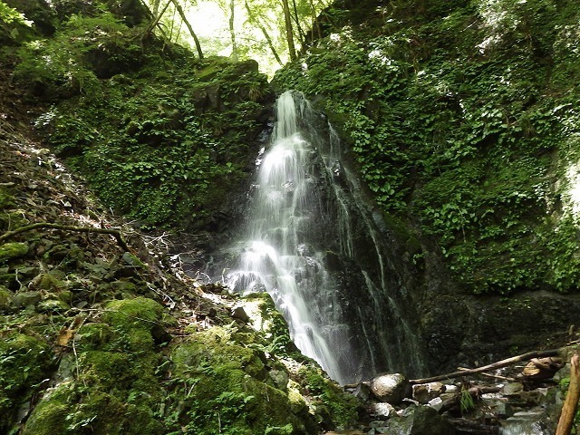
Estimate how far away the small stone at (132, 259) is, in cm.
418.0
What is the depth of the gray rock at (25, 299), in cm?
292.6
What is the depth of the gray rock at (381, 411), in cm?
471.9
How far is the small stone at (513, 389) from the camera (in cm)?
528.5
